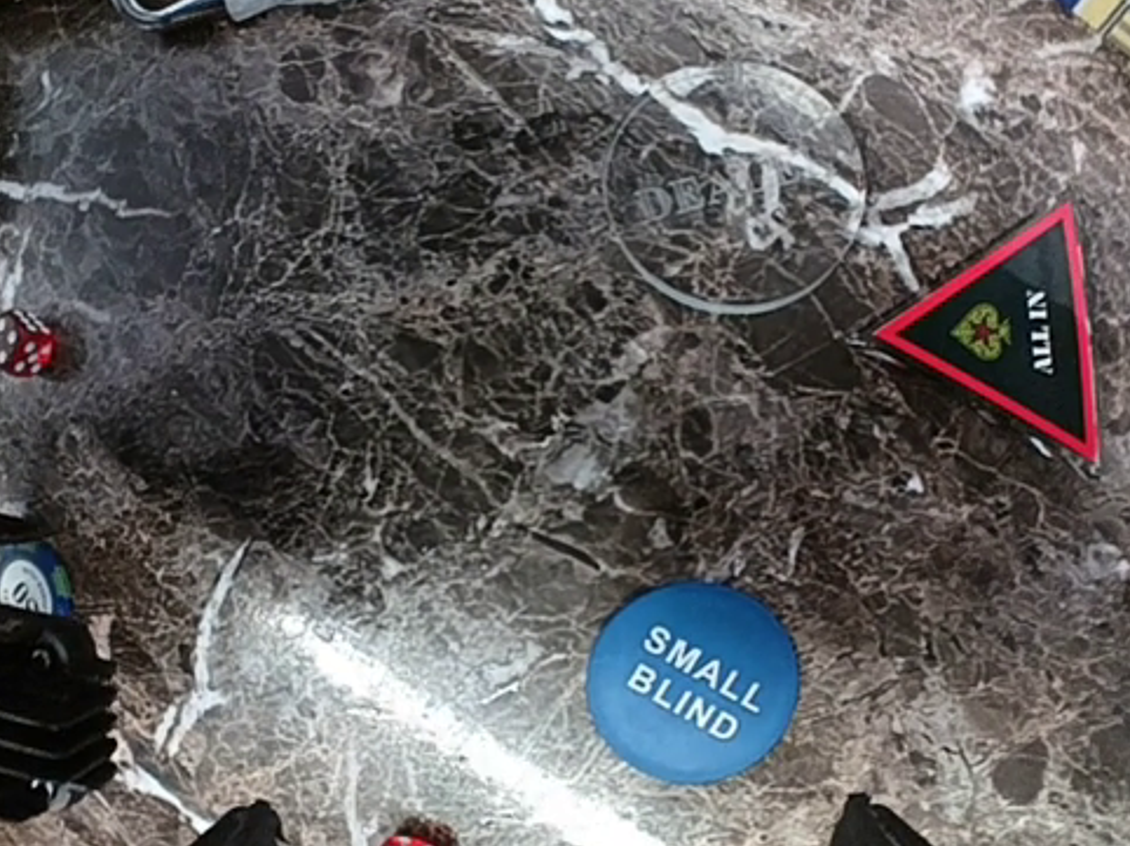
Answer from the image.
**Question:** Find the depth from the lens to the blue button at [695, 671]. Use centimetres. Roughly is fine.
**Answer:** I'd estimate 18cm.

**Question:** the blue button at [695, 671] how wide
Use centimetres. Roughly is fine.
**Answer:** Roughly 5cm.

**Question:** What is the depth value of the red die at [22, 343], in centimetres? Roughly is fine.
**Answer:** The depth is 20cm.

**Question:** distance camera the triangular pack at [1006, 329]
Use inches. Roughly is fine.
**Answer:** The camera is 6in from the triangular pack at [1006, 329].

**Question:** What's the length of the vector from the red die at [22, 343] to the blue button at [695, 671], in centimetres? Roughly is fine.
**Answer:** Looks like 21cm.

